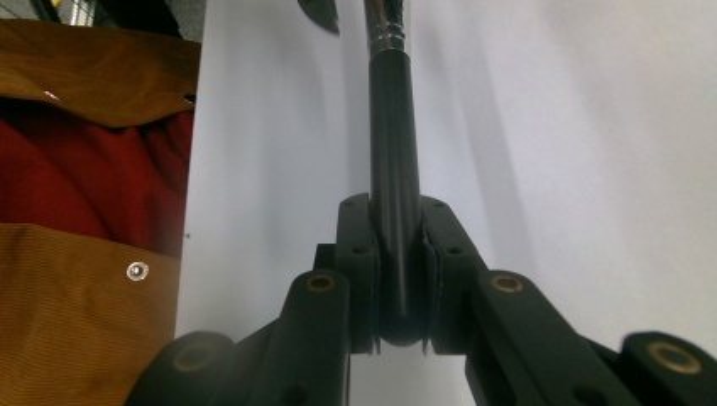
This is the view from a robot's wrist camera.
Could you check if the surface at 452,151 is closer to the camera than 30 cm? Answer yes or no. Yes.
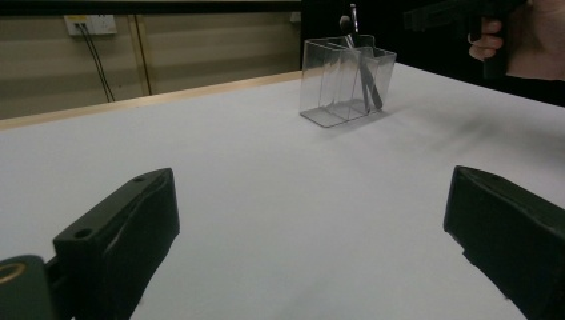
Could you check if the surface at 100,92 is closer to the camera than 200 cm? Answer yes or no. Yes.
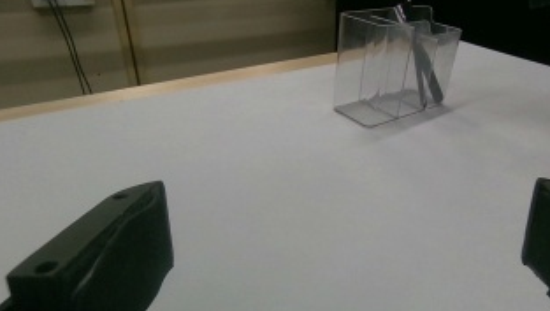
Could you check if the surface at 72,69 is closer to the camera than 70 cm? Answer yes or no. No.
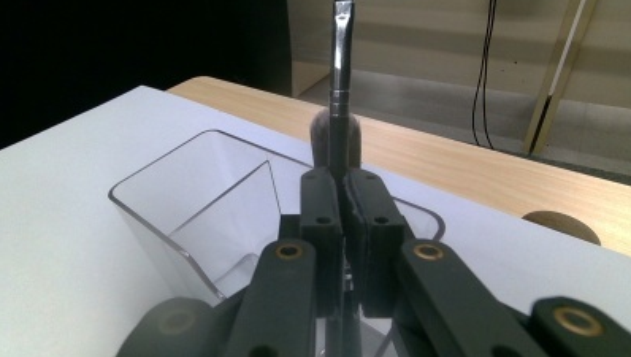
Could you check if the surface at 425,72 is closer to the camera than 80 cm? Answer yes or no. No.
